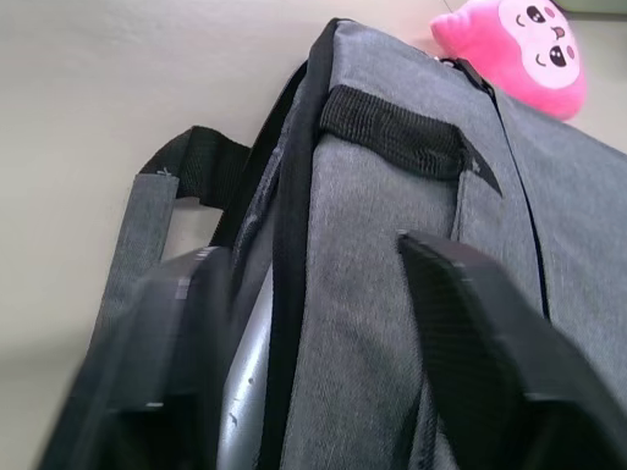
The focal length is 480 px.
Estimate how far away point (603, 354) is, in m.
0.15
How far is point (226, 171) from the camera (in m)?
0.20
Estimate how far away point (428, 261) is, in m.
0.09
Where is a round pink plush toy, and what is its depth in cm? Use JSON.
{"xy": [510, 32], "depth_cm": 28.2}
